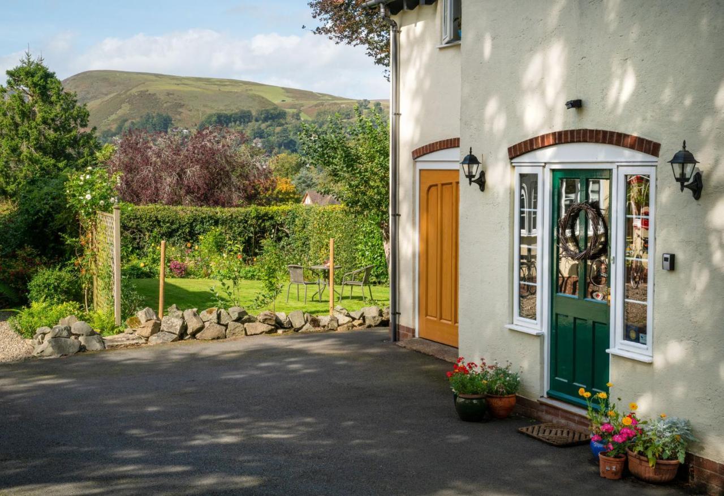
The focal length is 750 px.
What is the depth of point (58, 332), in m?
11.297
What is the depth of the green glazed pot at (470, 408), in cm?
792.6
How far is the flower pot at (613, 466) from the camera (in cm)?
632.8
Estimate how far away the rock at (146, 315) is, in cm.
1254.7
